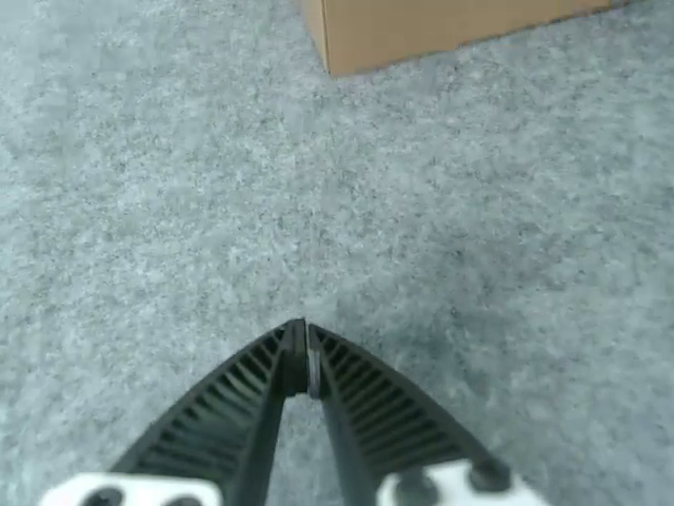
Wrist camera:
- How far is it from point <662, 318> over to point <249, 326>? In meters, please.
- 0.152 meters
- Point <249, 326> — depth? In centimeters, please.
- 18.1 centimeters
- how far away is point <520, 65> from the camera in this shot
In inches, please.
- 9.5 inches
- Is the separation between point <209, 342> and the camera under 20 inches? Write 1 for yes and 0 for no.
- 1
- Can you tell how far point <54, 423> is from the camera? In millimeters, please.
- 168 millimeters
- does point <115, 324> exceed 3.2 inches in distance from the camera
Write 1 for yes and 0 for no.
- 1
